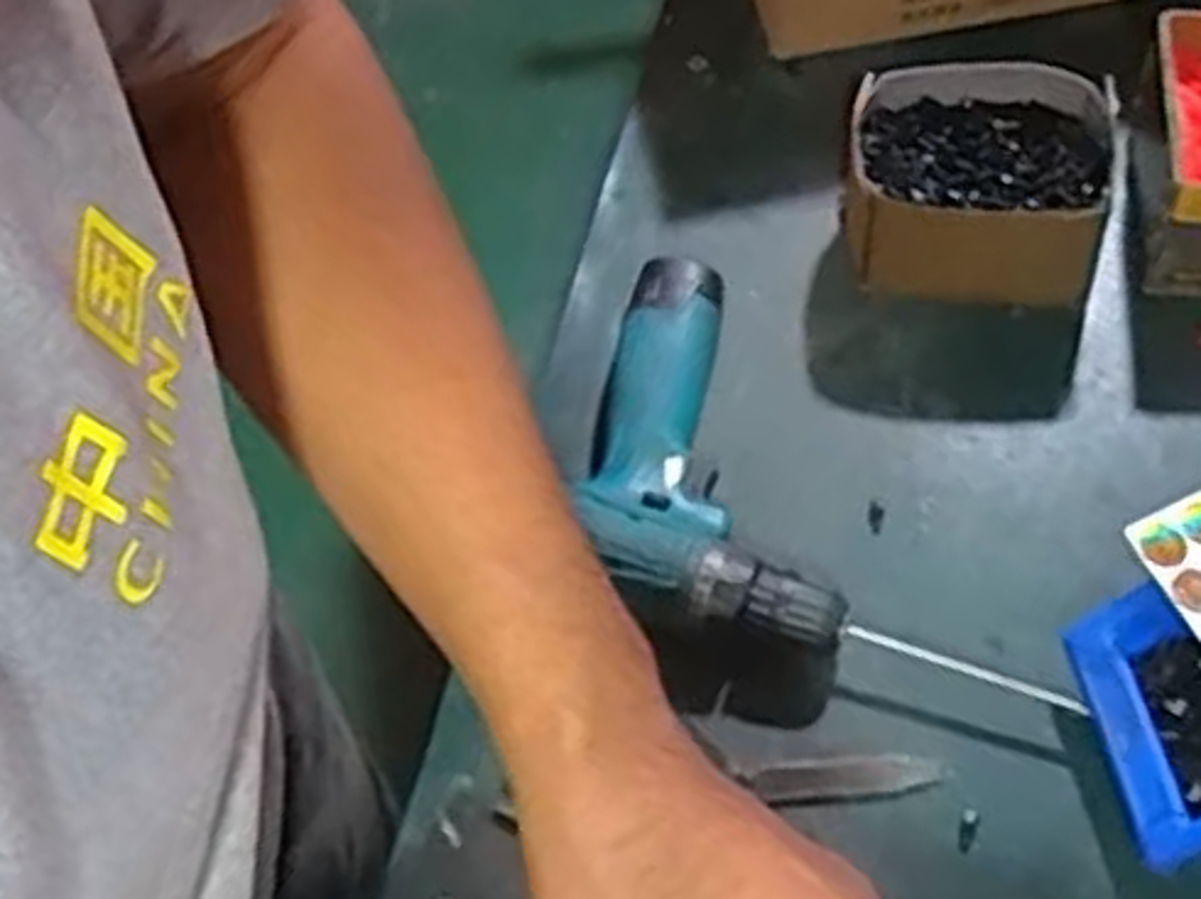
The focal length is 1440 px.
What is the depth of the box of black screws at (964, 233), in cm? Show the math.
Opposite edges: (843, 184), (1117, 184)
True span ≈ 16.0 cm
Span in pixels = 1117 - 843 = 274 px
Distance from the camera = focal length · true span / span in pixels = 1440 · 16.0 / 274 = 84.1 cm
